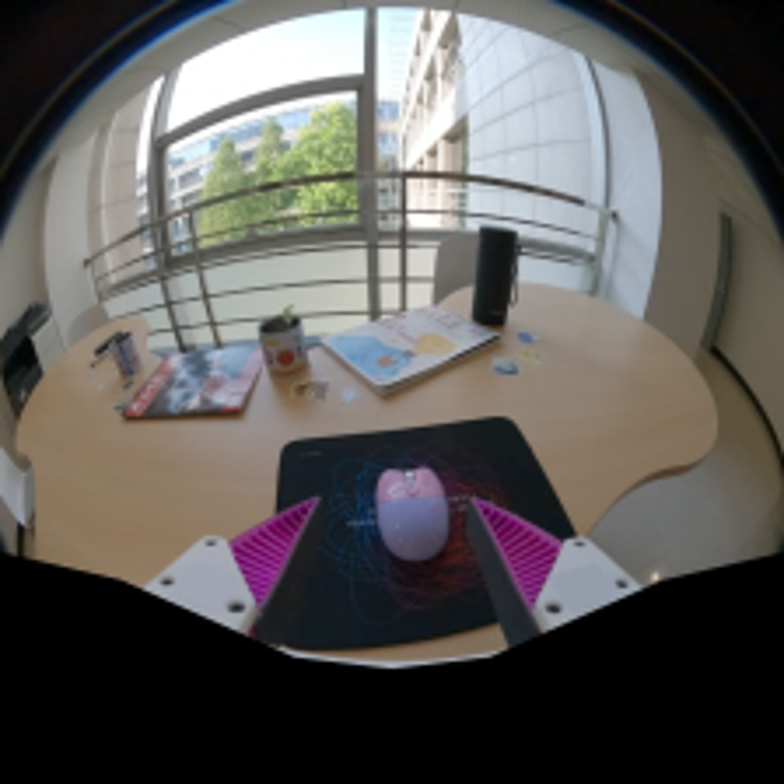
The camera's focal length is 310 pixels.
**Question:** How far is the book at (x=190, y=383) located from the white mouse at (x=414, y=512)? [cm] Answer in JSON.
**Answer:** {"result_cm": 45.3}

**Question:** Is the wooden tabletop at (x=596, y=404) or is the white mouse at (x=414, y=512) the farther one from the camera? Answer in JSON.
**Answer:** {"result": "wooden tabletop"}

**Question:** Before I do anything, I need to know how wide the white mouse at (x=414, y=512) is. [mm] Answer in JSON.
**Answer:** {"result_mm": 58}

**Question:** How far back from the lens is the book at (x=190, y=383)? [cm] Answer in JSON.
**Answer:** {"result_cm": 46.3}

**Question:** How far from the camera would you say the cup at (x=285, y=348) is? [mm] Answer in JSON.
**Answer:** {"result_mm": 442}

